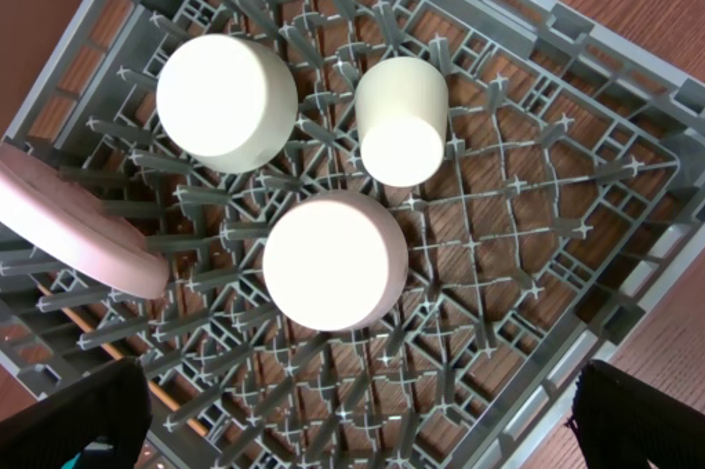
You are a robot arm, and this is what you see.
Looking at the picture, what's the actual width of the small white cup located at 228,88? Roughly is fine. Tell me briefly. roughly 11 centimetres
Okay, the grey lattice plastic dish rack located at 599,250 versus the pale pink plate located at 47,207: which one's closer to the camera? Answer in a sentence. The pale pink plate is nearer the lens.
Straight-line distance, the grey lattice plastic dish rack located at 599,250 to the pale pink plate located at 47,207? Roughly is fine. Answer in a sentence. That's roughly 41 centimetres.
